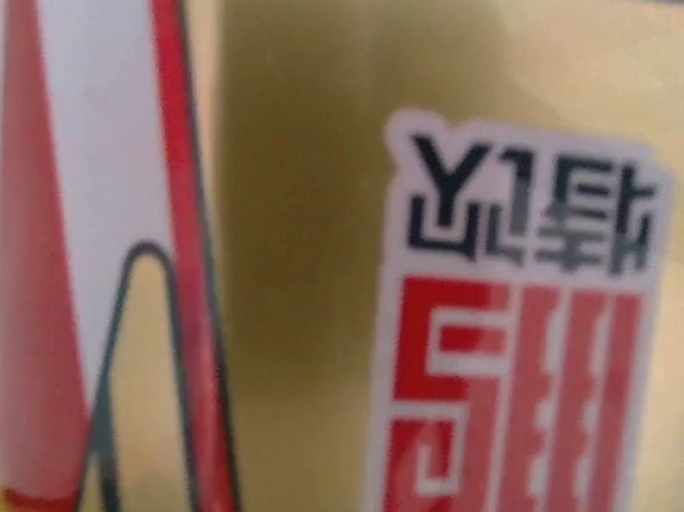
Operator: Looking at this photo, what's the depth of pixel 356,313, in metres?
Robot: 0.049
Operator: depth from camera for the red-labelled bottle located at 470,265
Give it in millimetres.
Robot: 50
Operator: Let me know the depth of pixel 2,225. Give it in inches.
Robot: 3.4
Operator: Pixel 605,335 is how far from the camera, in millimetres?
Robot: 52
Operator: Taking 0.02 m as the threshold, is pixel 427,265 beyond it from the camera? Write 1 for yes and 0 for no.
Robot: 1
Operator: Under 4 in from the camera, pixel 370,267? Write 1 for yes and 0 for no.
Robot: 1
